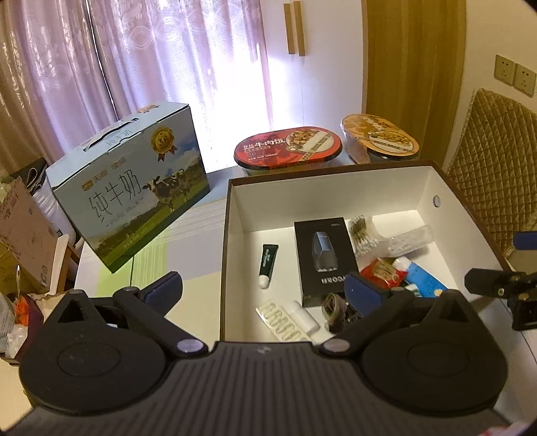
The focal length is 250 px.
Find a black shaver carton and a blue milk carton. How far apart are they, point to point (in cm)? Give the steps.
Black shaver carton: at (324, 260), depth: about 32.7 cm
Blue milk carton: at (131, 181), depth: about 36.8 cm
Offset in the image plane: about 32.1 cm
Depth offset = 36.8 - 32.7 = 4.1 cm
Straight-line distance = sqrt(offset in the image plane^2 + depth offset^2) = sqrt(32.1^2 + 4.1^2) = 32.4 cm
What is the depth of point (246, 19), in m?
0.965
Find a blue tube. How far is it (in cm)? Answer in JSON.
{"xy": [425, 282], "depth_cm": 30.0}
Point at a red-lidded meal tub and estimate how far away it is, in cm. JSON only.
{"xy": [289, 149], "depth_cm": 45.5}
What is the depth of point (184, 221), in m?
0.480
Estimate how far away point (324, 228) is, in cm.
36.7
